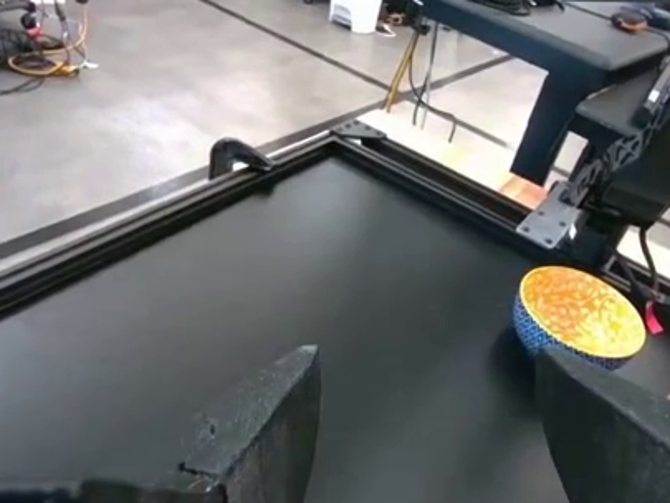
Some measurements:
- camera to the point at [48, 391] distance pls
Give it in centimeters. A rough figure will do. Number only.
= 40
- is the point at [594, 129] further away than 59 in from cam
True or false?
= false
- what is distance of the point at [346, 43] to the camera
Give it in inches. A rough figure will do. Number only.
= 153
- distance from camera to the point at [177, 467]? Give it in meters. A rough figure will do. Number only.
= 0.06
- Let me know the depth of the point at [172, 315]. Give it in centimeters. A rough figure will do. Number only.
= 48
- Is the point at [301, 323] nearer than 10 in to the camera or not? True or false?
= false
